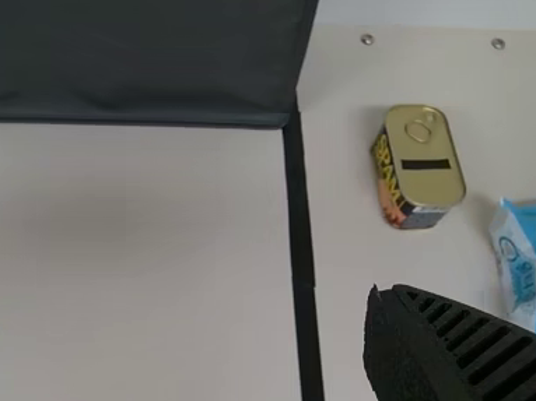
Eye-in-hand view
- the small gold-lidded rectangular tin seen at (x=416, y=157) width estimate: 6.5 centimetres
